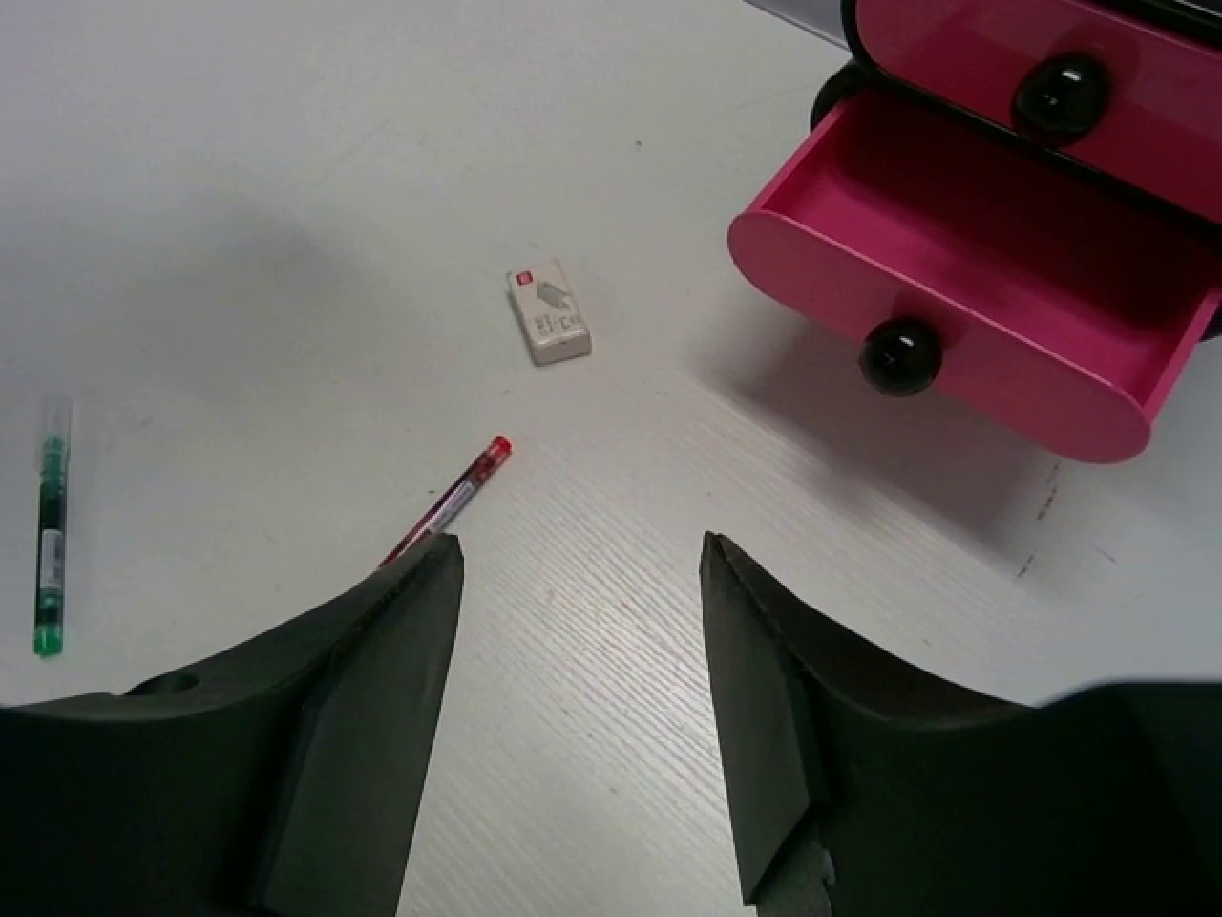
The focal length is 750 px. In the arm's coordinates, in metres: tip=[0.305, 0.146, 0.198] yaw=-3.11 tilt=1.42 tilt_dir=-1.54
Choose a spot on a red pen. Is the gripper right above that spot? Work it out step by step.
Red pen: pixel (464, 488)
Going straight down, the gripper lands at: (603, 735)
Gap right in the image ≈ -0.067 m
Gap up in the image ≈ 0.111 m
Image right, in the arm's axes = (cos(yaw), sin(yaw)) = (cos(-3.11), sin(-3.11)) = (-1.000, -0.032)
Image up, in the arm's axes = (-sin(yaw), cos(yaw)) = (0.032, -1.000)
Move = gap right · image right + gap up · image up = -0.067 · (-1.000, -0.032) + 0.111 · (0.032, -1.000) = (0.071, -0.109) m
Goal = tip + move = (0.305, 0.146) + (0.071, -0.109) = (0.376, 0.037) m
Length of the move = √(0.071² + (-0.109)²) = 0.130 m
Lined up (within 0.02 m)? 0.130 ≥ 0.02, so no
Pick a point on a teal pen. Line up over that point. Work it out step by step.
Teal pen: pixel (58, 409)
Going straight down, the gripper lands at: (603, 735)
Gap right in the image ≈ -0.289 m
Gap up in the image ≈ 0.162 m
Image right, in the arm's axes = (cos(yaw), sin(yaw)) = (cos(-3.11), sin(-3.11)) = (-1.000, -0.032)
Image up, in the arm's axes = (-sin(yaw), cos(yaw)) = (0.032, -1.000)
Move = gap right · image right + gap up · image up = -0.289 · (-1.000, -0.032) + 0.162 · (0.032, -1.000) = (0.294, -0.153) m
Goal = tip + move = (0.305, 0.146) + (0.294, -0.153) = (0.599, -0.007) m
Length of the move = √(0.294² + (-0.153)²) = 0.331 m
Already lined up (within 0.02 m)? 0.331 ≥ 0.02, so no
